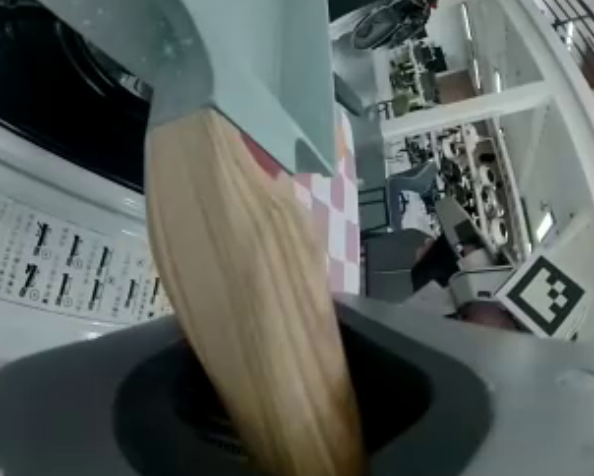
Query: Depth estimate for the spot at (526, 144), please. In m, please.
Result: 3.790 m
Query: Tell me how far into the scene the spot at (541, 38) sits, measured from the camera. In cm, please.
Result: 269.8 cm
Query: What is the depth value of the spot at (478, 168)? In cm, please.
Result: 338.3 cm
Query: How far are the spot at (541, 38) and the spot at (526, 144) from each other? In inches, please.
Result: 64.3 in
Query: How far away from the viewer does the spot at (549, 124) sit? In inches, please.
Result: 117.2 in
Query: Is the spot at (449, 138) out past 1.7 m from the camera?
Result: Yep
